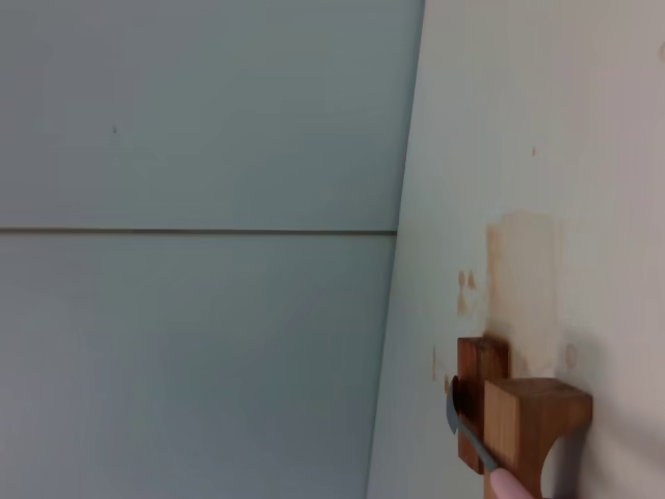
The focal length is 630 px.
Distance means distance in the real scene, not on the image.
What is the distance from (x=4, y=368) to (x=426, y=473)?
0.34 metres

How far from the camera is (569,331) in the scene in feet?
0.83

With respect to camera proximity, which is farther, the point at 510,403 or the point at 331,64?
the point at 331,64

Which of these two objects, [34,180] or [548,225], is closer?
[548,225]

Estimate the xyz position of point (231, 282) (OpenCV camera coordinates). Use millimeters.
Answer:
(-91, 26, 531)

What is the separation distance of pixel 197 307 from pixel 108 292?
7.2cm

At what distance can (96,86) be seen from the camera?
0.47 metres

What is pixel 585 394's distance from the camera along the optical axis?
238 millimetres

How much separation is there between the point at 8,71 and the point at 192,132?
135 millimetres

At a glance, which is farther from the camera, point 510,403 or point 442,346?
point 442,346

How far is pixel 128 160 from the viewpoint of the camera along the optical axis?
1.607 feet

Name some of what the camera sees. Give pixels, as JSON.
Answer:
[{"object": "spoon", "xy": [480, 453]}]

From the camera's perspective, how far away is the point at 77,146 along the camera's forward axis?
0.48 m

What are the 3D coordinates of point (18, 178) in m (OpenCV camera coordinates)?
(-0.244, -0.055, 0.483)

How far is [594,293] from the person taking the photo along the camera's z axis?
0.24 metres

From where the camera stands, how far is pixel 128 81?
1.563ft

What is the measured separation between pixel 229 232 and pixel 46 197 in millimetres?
140

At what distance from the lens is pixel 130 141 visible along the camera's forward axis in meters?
0.49
